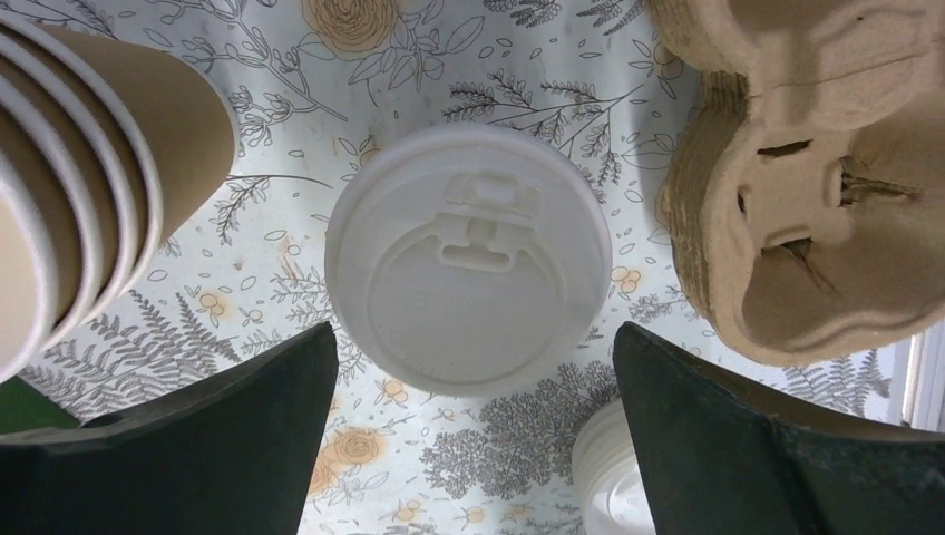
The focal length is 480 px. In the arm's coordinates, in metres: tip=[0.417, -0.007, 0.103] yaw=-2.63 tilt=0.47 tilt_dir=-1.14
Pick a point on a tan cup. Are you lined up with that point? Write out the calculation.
Tan cup: pixel (178, 110)
Going straight down, the gripper lands at: (474, 331)
Error right in the picture ≈ -0.097 m
Error up in the picture ≈ 0.064 m
Picture right, in the arm's axes = (cos(yaw), sin(yaw)) = (cos(-2.63), sin(-2.63)) = (-0.872, -0.490)
Picture up, in the arm's axes = (-sin(yaw), cos(yaw)) = (0.490, -0.872)
Move = error right × picture right + error up × picture up = -0.097 × (-0.872, -0.490) + 0.064 × (0.490, -0.872) = (0.116, -0.008) m
Goal = tip + move = (0.417, -0.007) + (0.116, -0.008) = (0.533, -0.015) m
Length of the move = √(0.116² + (-0.008)²) = 0.116 m
Lined up (within 0.02 m)? 0.116 ≥ 0.02, so no
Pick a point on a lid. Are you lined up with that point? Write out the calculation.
Lid: pixel (467, 240)
Going straight down, the gripper lands at: (474, 331)
Error right in the picture ≈ -0.001 m
Error up in the picture ≈ 0.031 m
Picture right, in the arm's axes = (cos(yaw), sin(yaw)) = (cos(-2.63), sin(-2.63)) = (-0.872, -0.490)
Picture up, in the arm's axes = (-sin(yaw), cos(yaw)) = (0.490, -0.872)
Move = error right × picture right + error up × picture up = -0.001 × (-0.872, -0.490) + 0.031 × (0.490, -0.872) = (0.016, -0.027) m
Goal = tip + move = (0.417, -0.007) + (0.016, -0.027) = (0.433, -0.034) m
Length of the move = √(0.016² + (-0.027)²) = 0.031 m
Lined up (within 0.02 m)? 0.031 ≥ 0.02, so no
